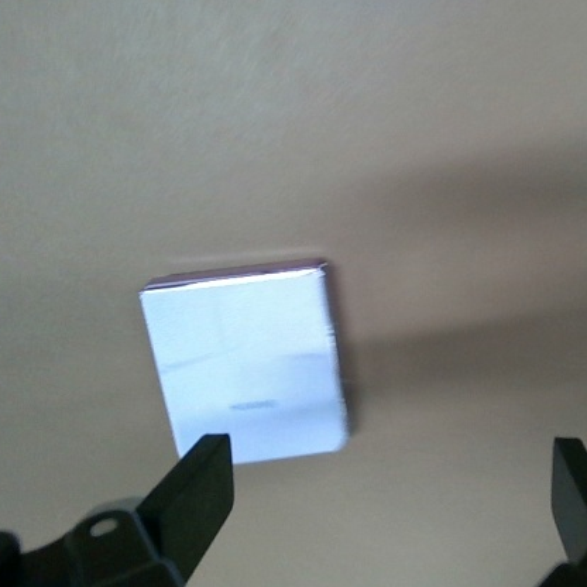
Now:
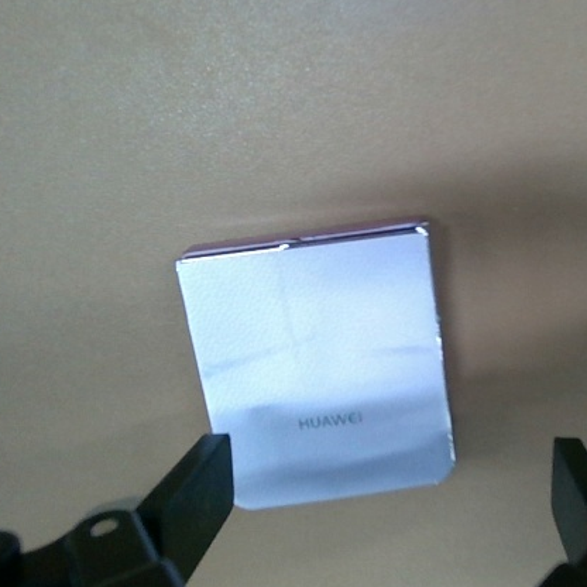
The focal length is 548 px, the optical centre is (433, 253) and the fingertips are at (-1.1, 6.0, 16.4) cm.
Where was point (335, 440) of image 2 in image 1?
[257, 419]
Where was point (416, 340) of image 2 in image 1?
[314, 349]
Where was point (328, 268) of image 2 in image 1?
[250, 298]
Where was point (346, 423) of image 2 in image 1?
[264, 407]
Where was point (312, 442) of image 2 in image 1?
[241, 420]
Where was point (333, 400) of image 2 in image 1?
[255, 390]
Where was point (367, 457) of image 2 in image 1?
[280, 431]
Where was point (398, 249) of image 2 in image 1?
[300, 285]
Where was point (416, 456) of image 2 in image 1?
[316, 431]
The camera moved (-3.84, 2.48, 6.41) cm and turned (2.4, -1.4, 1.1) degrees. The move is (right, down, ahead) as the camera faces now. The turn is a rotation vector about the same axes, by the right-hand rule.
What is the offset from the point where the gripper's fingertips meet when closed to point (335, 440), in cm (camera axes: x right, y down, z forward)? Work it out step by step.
Match in image 1: (257, 419)
Lens distortion: small
With the camera's turn undone = (257, 419) rotated by (-2.4, 1.4, -1.1) degrees = (273, 446)
Parallax in x = 273 - 335 = -62 px
Pixels from centre = 273 - 433 = -160 px
Depth = (focal length · move right - pixels from centre · move ahead) / parallax = (548 · (-3.84) - (-160) · 6.41) / (-62) = (-2104.32 - (-1025.6)) / (-62) = -1078.72 / (-62) = 17.4 cm
Right of the camera = (x - centre x) · depth / focal length = (335 - 433) · 17.4 / 548 = -3.1 cm
Down from the camera = (y - centre y) · depth / focal length = (440 - 253) · 17.4 / 548 = 5.9 cm
Offset = (right, down, depth) - fingertips = (-3.1, 5.9, 17.4) - (-1.1, 6.0, 16.4) = (-2.0, -0.1, 1.0) cm
Would closing now pinch that exact spot? maybe
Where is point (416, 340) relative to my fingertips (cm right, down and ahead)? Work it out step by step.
Match in image 1: (314, 349)
Lens distortion: small
With the camera's turn undone = (314, 349) rotated by (-2.4, 1.4, -1.1) degrees = (329, 374)
Parallax in x = 329 - 416 = -87 px
Pixels from centre = 329 - 433 = -104 px
Depth = (focal length · move right - pixels from centre · move ahead) / parallax = (548 · (-3.84) - (-104) · 6.41) / (-87) = (-2104.32 - (-666.64)) / (-87) = -1437.68 / (-87) = 16.5 cm
Right of the camera = (x - centre x) · depth / focal length = (416 - 433) · 16.5 / 548 = -0.5 cm
Down from the camera = (y - centre y) · depth / focal length = (340 - 253) · 16.5 / 548 = 2.6 cm
Offset = (right, down, depth) - fingertips = (-0.5, 2.6, 16.5) - (-1.1, 6.0, 16.4) = (0.6, -3.4, 0.1) cm
Would closing now pinch that exact spot? no
